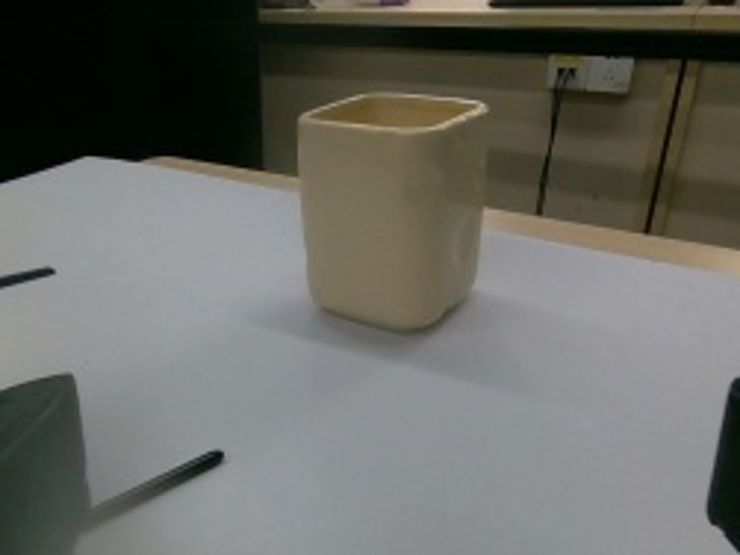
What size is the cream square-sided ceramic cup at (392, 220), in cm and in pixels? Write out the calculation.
Real size ≈ 13.7 cm
Edges: (392, 95), (392, 329)
Apparent size = 329 - 95 = 234 px
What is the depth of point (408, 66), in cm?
151.6
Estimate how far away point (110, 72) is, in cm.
106.3
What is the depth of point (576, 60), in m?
1.329
